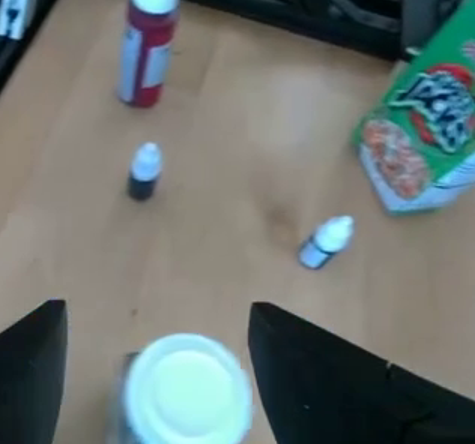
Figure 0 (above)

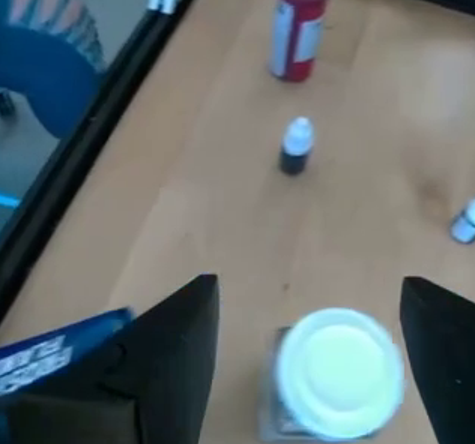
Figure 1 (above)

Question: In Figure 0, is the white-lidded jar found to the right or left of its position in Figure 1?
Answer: left

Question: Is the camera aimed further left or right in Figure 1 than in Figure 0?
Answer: left

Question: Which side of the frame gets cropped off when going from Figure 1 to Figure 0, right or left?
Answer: left

